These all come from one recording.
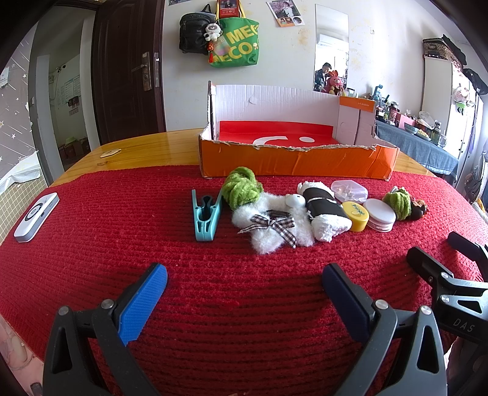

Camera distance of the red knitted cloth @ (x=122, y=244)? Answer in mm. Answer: 127 mm
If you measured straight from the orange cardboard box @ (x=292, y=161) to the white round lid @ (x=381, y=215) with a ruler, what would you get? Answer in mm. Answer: 109 mm
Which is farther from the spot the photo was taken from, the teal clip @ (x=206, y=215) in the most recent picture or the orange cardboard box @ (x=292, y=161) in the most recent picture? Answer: the orange cardboard box
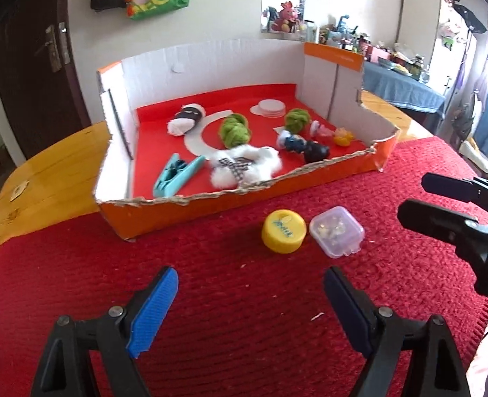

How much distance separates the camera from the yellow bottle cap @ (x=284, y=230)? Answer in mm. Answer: 136 mm
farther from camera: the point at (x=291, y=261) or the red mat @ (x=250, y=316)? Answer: the point at (x=291, y=261)
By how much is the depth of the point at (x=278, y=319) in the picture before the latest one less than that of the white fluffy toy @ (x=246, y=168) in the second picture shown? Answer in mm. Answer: 71 mm
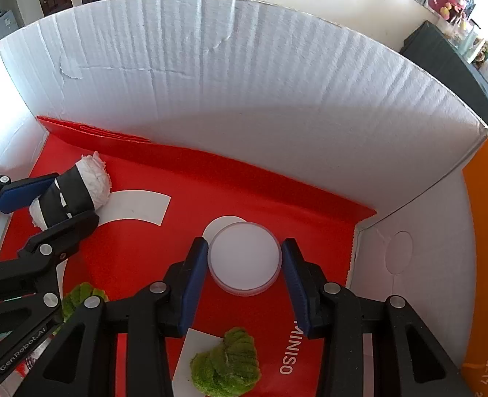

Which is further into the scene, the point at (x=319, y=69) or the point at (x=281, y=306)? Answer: the point at (x=281, y=306)
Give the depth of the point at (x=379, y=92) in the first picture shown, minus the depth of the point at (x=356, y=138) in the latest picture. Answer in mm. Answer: 933 mm
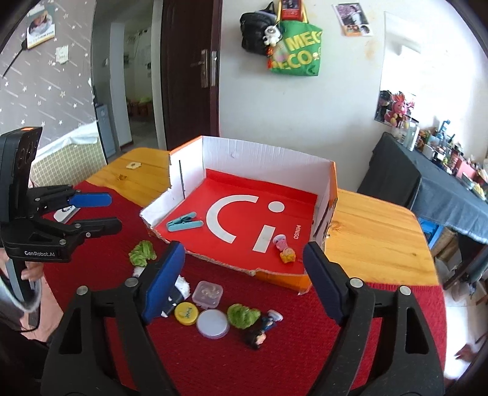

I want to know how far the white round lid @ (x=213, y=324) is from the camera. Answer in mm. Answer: 181 mm
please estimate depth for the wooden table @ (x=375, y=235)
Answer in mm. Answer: 317 mm
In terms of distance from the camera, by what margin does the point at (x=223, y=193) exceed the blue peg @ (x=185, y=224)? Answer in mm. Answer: 99 mm
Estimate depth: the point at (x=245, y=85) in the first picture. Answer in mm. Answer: 315 mm
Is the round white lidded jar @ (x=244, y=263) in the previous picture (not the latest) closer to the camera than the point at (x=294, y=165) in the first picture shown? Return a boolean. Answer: true
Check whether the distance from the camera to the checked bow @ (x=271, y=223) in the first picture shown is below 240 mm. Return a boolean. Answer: true
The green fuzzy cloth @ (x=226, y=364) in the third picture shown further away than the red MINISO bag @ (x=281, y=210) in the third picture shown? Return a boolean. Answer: false
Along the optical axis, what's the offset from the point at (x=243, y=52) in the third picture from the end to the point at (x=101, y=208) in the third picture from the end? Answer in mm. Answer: -142 mm
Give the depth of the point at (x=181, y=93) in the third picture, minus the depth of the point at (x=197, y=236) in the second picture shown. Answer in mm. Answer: -61 mm
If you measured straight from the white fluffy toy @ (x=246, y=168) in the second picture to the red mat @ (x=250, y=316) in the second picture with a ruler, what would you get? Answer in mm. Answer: 105 mm
